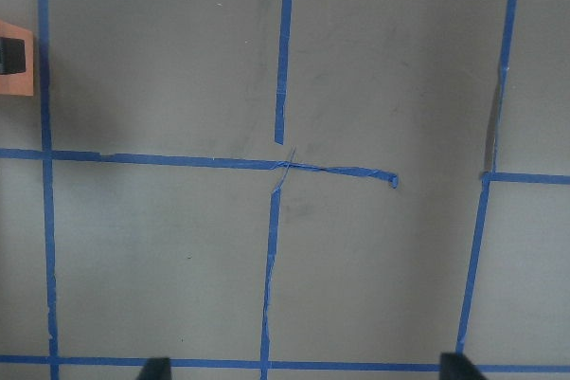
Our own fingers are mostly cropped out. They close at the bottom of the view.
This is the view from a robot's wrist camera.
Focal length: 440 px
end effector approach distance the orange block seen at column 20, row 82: 27.2 centimetres
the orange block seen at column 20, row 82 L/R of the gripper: left
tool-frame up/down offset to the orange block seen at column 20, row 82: up by 14.9 centimetres
